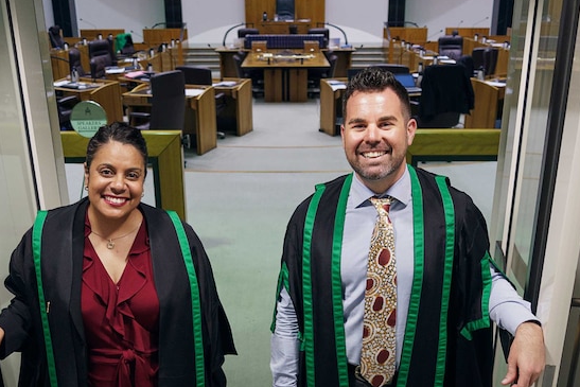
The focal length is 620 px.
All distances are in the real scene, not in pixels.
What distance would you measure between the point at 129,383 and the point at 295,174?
478 cm

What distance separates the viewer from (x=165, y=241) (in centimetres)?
159

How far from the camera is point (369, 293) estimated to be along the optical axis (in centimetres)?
149

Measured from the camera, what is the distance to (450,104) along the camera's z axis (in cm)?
683

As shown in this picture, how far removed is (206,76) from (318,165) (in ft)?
6.60

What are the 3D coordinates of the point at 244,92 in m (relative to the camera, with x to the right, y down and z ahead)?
(-0.60, -1.31, 8.21)

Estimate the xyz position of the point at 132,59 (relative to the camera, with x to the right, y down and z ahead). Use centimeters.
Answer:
(-239, -201, 941)

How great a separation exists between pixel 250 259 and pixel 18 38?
2703mm

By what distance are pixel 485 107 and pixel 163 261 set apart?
6.38m

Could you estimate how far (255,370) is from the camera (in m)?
3.09

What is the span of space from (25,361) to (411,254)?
1.05 metres

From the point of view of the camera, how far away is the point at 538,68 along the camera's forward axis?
174 centimetres

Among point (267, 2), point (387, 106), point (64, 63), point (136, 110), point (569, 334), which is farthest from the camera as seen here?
point (267, 2)

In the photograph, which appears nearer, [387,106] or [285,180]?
[387,106]

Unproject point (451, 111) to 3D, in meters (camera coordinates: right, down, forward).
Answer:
(1.77, -0.89, 6.96)

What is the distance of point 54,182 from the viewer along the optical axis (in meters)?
2.10

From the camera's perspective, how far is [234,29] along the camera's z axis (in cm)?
1527

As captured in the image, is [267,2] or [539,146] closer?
[539,146]

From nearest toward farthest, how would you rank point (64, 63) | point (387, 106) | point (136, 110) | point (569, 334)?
point (387, 106) → point (569, 334) → point (136, 110) → point (64, 63)

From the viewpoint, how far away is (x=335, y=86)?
7.76 meters

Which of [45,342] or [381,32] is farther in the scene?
[381,32]

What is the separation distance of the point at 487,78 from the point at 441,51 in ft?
9.52

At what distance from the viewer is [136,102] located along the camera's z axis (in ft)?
21.5
